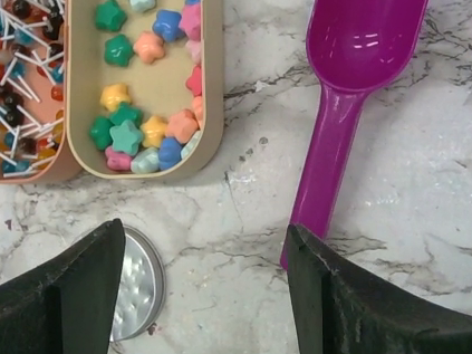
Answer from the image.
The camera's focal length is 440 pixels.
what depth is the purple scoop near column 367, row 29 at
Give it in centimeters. 24.8cm
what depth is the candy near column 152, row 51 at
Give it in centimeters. 30.8cm
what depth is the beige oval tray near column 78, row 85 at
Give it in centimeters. 30.4cm
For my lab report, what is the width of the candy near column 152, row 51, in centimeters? 2.2cm
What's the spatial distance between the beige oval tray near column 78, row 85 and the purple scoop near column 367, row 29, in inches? 7.6in
